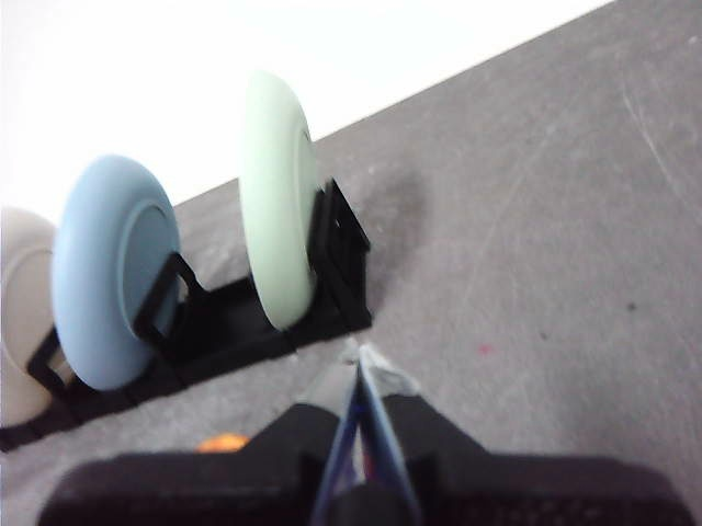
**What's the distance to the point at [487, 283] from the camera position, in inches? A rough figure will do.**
That's 14 inches.

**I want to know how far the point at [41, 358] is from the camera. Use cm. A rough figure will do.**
44 centimetres.

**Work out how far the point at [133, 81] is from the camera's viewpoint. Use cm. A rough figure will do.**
It's about 74 centimetres away.

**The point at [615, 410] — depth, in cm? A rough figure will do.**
Its depth is about 25 centimetres.

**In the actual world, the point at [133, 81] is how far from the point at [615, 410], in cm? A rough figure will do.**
Best guess: 76 centimetres.

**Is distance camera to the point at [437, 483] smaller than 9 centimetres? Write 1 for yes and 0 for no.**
1

